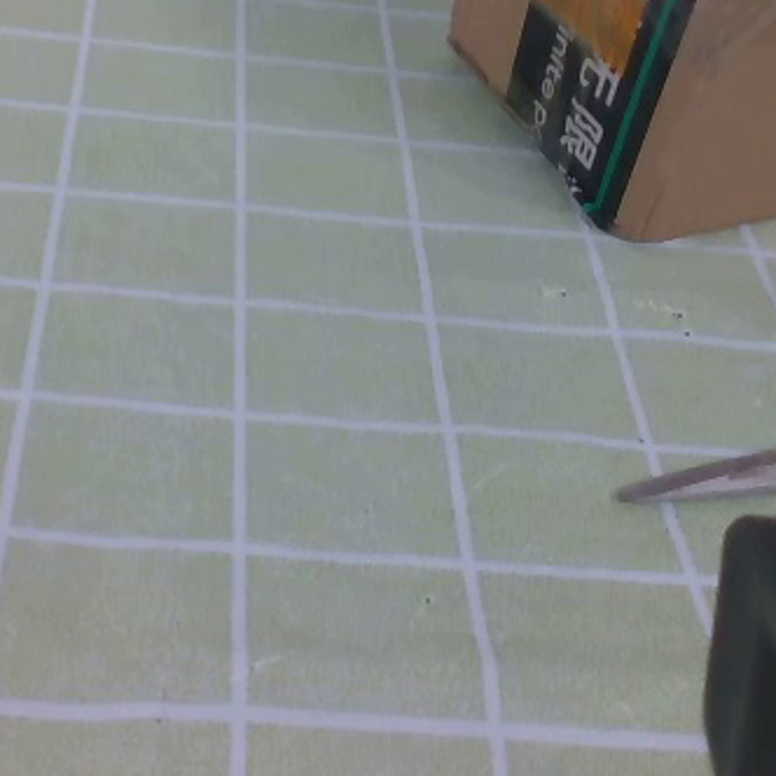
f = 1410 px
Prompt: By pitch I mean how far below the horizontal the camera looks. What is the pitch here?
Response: 43°

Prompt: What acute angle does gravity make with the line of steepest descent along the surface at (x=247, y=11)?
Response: 90°

